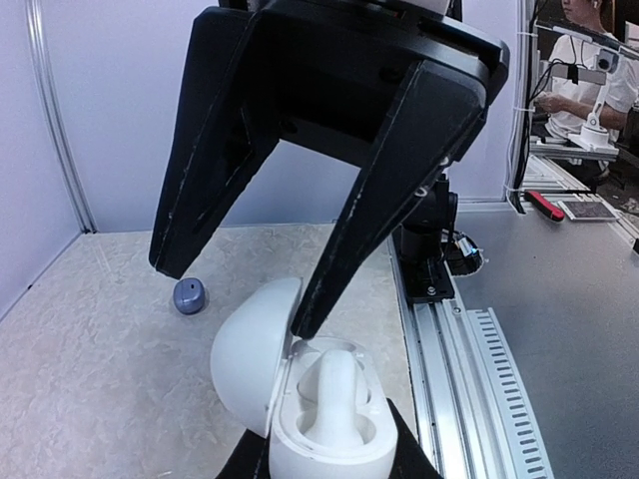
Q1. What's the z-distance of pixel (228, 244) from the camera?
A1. 63.1 cm

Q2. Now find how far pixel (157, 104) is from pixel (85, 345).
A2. 48.6 cm

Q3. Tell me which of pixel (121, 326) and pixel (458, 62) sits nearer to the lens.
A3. pixel (458, 62)

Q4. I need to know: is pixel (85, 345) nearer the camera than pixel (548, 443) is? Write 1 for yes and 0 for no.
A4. 0

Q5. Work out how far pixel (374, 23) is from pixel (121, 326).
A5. 52.0 cm

